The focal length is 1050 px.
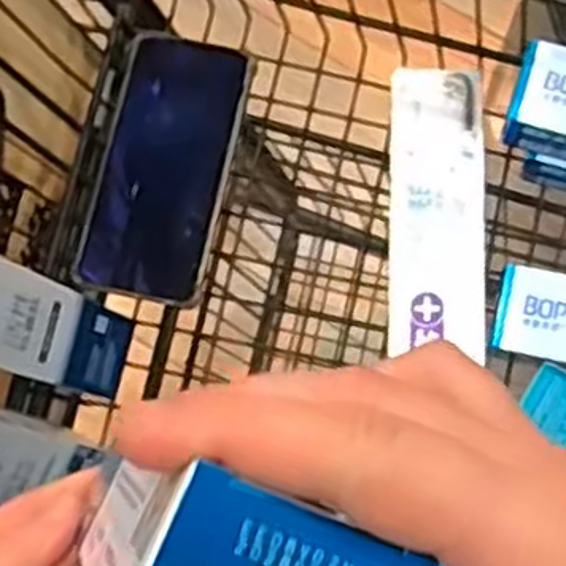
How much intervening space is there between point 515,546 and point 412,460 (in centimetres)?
2.2

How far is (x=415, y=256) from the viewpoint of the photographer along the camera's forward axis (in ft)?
1.939

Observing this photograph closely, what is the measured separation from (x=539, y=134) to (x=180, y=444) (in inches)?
16.82

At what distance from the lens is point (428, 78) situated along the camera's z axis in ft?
2.000

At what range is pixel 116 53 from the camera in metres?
0.662

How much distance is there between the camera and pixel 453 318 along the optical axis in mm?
580

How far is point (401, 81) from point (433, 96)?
0.070ft

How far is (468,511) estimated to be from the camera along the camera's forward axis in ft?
0.569

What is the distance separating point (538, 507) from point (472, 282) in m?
0.418

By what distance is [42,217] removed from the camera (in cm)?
66.5

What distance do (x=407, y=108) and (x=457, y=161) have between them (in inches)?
1.69

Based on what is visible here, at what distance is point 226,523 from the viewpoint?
0.178m

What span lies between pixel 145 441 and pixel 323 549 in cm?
3.6

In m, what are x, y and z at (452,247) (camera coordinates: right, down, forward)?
(0.097, -0.020, 0.590)

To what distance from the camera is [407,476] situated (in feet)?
0.572

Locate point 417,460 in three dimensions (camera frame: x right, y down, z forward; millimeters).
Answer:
(23, 30, 175)

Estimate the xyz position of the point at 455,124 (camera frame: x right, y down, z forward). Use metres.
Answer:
(0.100, -0.092, 0.600)

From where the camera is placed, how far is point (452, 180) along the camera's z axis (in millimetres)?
595
